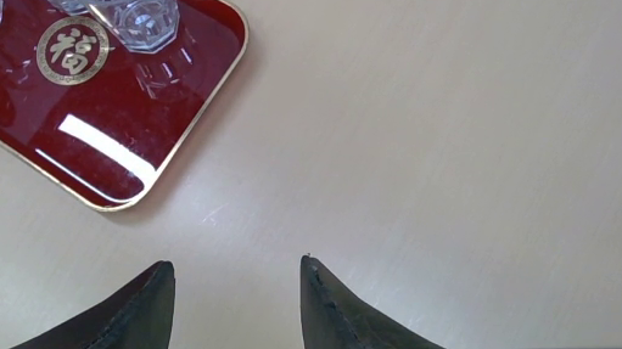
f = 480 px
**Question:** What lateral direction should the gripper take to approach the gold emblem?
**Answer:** left

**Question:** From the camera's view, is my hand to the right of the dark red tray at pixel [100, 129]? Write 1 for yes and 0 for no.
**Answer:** 1

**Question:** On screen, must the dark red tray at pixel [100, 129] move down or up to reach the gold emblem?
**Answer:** up

